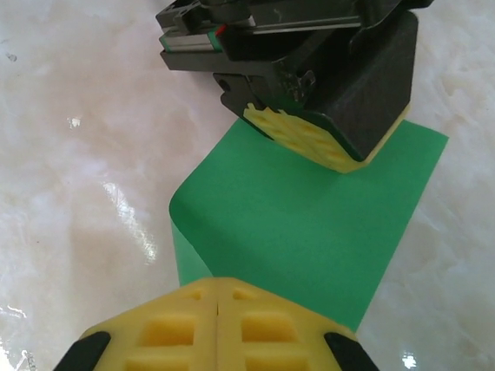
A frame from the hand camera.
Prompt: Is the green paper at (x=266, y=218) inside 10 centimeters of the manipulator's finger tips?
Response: yes

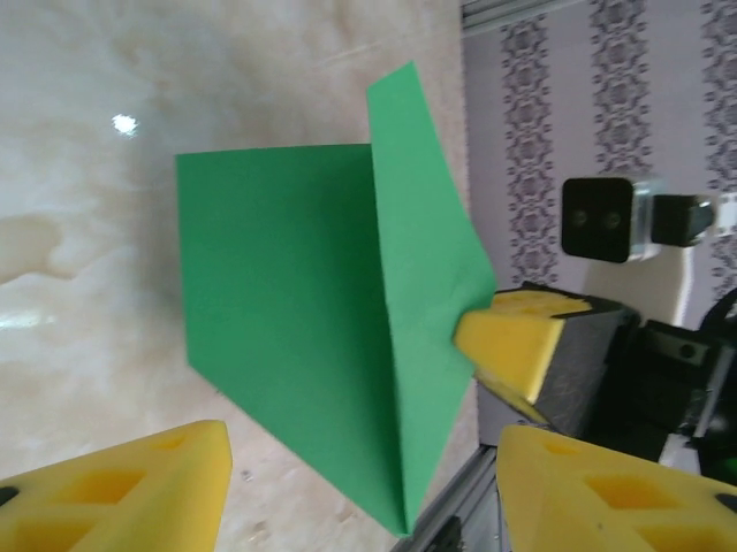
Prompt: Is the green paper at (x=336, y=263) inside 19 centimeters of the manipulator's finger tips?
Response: yes

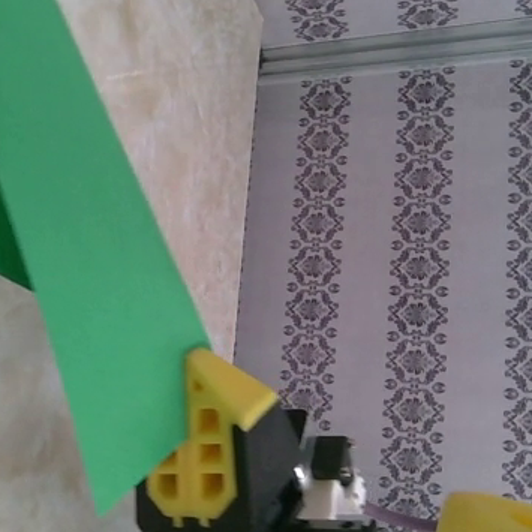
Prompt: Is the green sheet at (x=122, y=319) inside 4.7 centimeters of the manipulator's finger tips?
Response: no

